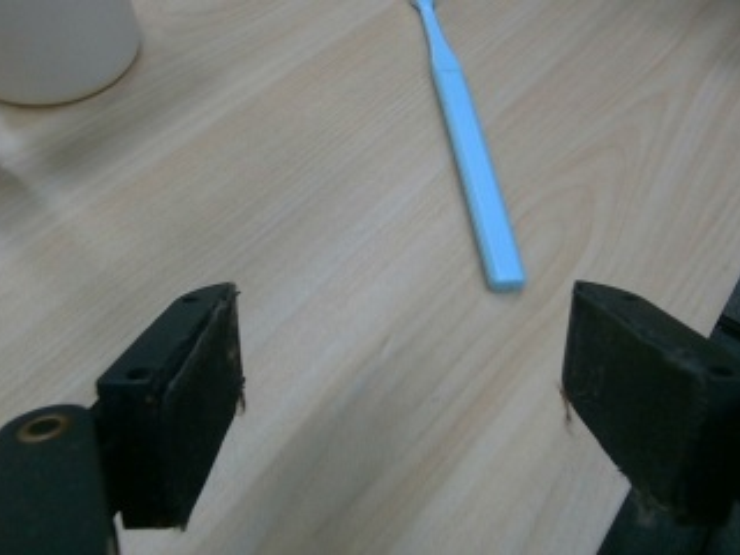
Looking at the spot at pixel (186, 394) and the spot at pixel (160, 93), what sits nearer the lens is the spot at pixel (186, 394).
Checking the spot at pixel (419, 327) against the spot at pixel (366, 165), the farther from the camera turns out to be the spot at pixel (366, 165).
Depth-wise, of the spot at pixel (669, 378) and the spot at pixel (533, 209), the nearer is the spot at pixel (669, 378).
The spot at pixel (408, 35) sits 23 cm from the camera.
The estimated distance from the spot at pixel (160, 93) to the spot at pixel (419, 327) is 14 cm.
